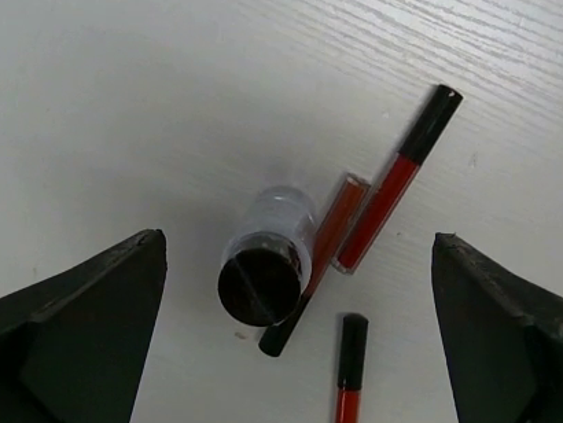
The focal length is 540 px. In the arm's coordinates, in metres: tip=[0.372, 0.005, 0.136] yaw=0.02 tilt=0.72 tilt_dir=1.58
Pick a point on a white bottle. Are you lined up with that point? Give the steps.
White bottle: pixel (268, 254)
Going straight down, the gripper lands at: (305, 176)
Gap right in the picture ≈ -0.011 m
Gap up in the picture ≈ -0.015 m
Picture right, in the arm's axes = (cos(yaw), sin(yaw)) = (cos(0.02), sin(0.02)) = (1.000, 0.020)
Picture up, in the arm's axes = (-sin(yaw), cos(yaw)) = (-0.020, 1.000)
Move = gap right × picture right + gap up × picture up = -0.011 × (1.000, 0.020) + (-0.015) × (-0.020, 1.000) = (-0.011, -0.015) m
Target = tip + move = (0.372, 0.005) + (-0.011, -0.015) = (0.361, -0.010) m
Distance to move = √((-0.011)² + (-0.015)²) = 0.019 m
Lined up (within 0.02 m)? 0.019 < 0.02, so yes
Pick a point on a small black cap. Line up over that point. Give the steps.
Small black cap: pixel (354, 335)
Going straight down, the gripper lands at: (305, 176)
Gap right in the picture ≈ 0.024 m
Gap up in the picture ≈ -0.084 m
Picture right, in the arm's axes = (cos(yaw), sin(yaw)) = (cos(0.02), sin(0.02)) = (1.000, 0.020)
Picture up, in the arm's axes = (-sin(yaw), cos(yaw)) = (-0.020, 1.000)
Move = gap right × picture right + gap up × picture up = 0.024 × (1.000, 0.020) + (-0.084) × (-0.020, 1.000) = (0.026, -0.084) m
Target = tip + move = (0.372, 0.005) + (0.026, -0.084) = (0.398, -0.079) m
Distance to move = √(0.026² + (-0.084)²) = 0.088 m
Lined up before moving (within 0.02 m)? 0.088 ≥ 0.02, so no
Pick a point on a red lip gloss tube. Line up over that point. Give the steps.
Red lip gloss tube: pixel (442, 103)
Going straight down, the gripper lands at: (305, 176)
Gap right in the picture ≈ 0.065 m
Gap up in the picture ≈ 0.036 m
Picture right, in the arm's axes = (cos(yaw), sin(yaw)) = (cos(0.02), sin(0.02)) = (1.000, 0.020)
Picture up, in the arm's axes = (-sin(yaw), cos(yaw)) = (-0.020, 1.000)
Move = gap right × picture right + gap up × picture up = 0.065 × (1.000, 0.020) + 0.036 × (-0.020, 1.000) = (0.064, 0.037) m
Target = tip + move = (0.372, 0.005) + (0.064, 0.037) = (0.436, 0.042) m
Distance to move = √(0.064² + 0.037²) = 0.074 m
Lined up before moving (within 0.02 m)? 0.074 ≥ 0.02, so no
